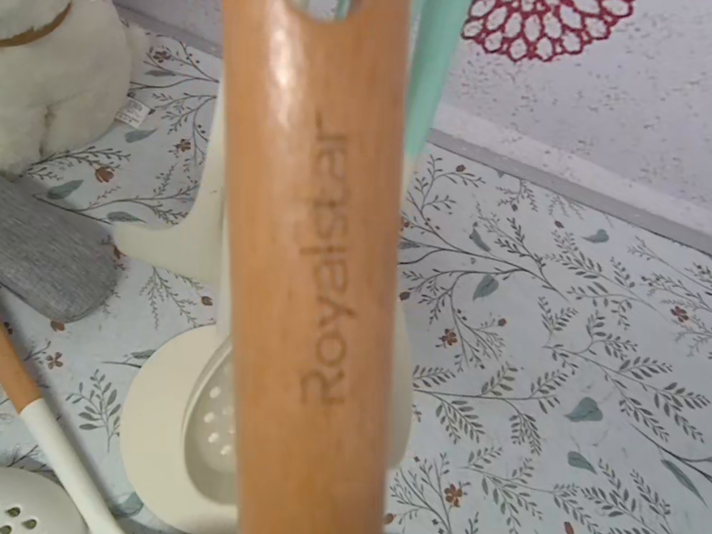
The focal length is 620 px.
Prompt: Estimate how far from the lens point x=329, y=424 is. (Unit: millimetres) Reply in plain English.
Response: The distance from the camera to point x=329, y=424 is 70 mm.

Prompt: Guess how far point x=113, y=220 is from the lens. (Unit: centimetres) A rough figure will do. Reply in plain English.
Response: Point x=113, y=220 is at a depth of 51 cm.

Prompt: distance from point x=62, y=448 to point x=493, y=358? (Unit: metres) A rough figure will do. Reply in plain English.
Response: distance from point x=62, y=448 to point x=493, y=358 is roughly 0.33 m

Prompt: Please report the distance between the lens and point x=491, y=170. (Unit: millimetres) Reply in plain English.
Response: The depth of point x=491, y=170 is 617 mm.

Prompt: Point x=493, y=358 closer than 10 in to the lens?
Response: no

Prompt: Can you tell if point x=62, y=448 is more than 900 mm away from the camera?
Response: no

